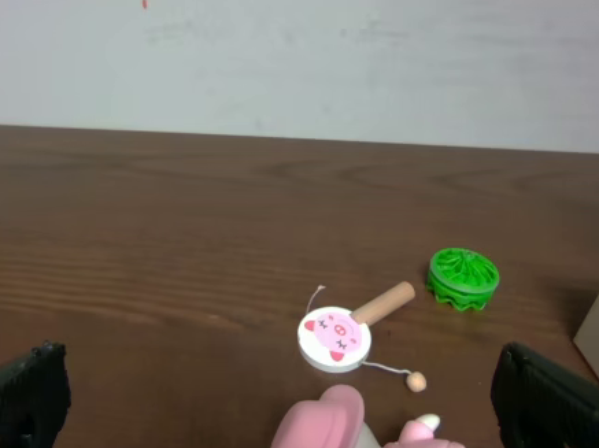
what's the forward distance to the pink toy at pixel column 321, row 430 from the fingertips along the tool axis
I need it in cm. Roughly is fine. It's 7 cm.
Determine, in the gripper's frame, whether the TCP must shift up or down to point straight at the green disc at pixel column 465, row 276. It's down.
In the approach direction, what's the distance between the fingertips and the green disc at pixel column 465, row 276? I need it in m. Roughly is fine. 0.21 m along the approach axis.
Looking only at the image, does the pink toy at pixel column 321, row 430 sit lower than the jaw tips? Yes.
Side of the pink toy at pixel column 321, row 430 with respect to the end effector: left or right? My answer: right.
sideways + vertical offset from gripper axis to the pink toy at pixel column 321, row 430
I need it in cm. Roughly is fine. The gripper should go 2 cm right and 11 cm down.
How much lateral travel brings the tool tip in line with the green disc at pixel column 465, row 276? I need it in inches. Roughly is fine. Something like 6 in right.
